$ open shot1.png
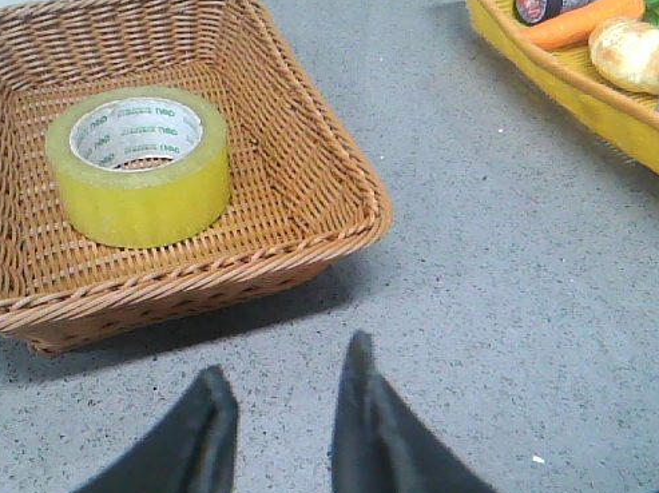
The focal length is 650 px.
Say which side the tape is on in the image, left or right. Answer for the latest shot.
Left

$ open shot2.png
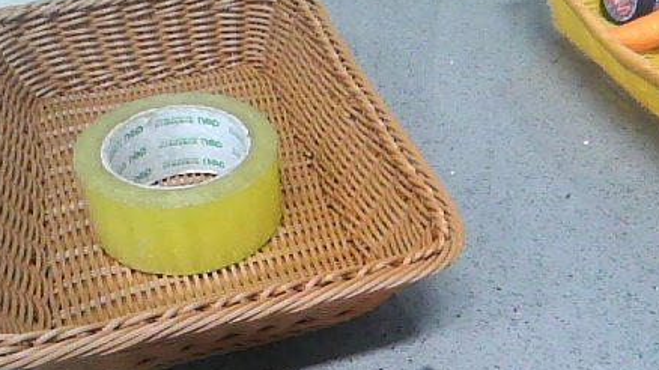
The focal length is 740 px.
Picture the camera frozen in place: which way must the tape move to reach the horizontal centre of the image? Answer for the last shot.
Right

